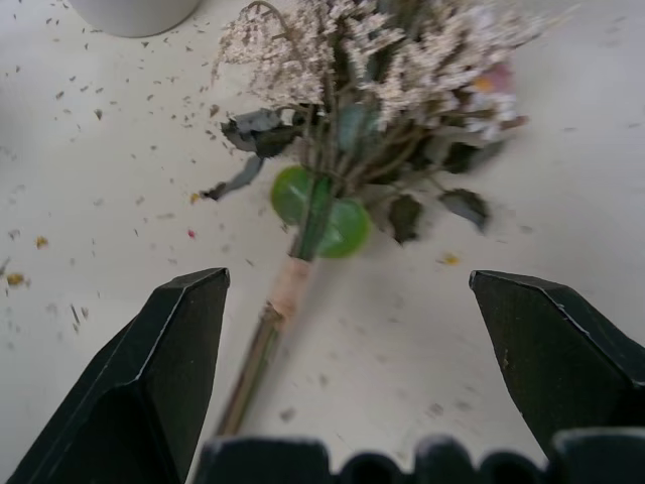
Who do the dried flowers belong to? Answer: Can't tell from the photo
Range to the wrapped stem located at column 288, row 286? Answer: 6.5 in
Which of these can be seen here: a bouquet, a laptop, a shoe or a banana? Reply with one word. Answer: Bouquet
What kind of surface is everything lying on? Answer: A white, flat surface with scattered bits
